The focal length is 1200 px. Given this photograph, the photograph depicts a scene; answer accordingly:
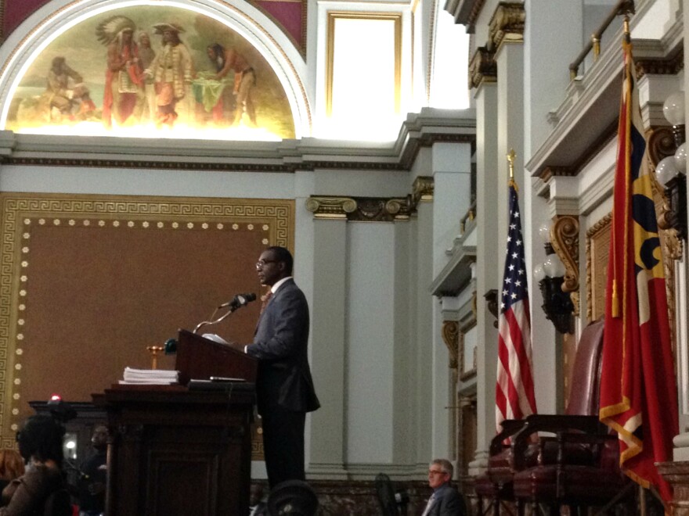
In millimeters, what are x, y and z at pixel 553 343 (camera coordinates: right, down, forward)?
(1523, 623, 8719)

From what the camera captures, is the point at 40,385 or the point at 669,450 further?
the point at 40,385

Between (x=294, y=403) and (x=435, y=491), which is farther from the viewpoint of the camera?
(x=435, y=491)

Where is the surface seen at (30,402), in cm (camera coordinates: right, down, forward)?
(-403, 186, 1542)

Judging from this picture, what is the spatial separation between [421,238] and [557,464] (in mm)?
9588

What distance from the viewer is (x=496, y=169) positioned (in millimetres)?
9867

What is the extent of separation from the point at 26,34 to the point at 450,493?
10.7 metres

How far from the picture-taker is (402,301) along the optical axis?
16.2 metres

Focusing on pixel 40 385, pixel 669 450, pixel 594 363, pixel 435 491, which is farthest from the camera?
pixel 40 385

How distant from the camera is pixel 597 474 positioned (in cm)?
614

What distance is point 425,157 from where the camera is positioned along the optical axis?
612 inches

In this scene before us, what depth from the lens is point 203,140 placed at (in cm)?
1652

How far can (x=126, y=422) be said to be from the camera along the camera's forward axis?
5656 millimetres

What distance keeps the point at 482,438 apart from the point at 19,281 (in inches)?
341

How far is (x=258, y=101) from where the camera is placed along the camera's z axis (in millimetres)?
16938

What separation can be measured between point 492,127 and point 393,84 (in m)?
7.24

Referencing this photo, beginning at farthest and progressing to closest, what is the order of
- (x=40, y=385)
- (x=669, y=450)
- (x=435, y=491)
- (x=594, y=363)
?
1. (x=40, y=385)
2. (x=435, y=491)
3. (x=594, y=363)
4. (x=669, y=450)

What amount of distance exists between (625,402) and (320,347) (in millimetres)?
10645

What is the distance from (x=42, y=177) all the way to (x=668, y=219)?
12.2 m

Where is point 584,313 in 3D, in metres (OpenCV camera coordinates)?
(1.71, 0.39, 8.52)

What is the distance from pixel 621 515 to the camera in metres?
6.93

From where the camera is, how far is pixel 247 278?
16.5m

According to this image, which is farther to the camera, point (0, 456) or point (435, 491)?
point (435, 491)
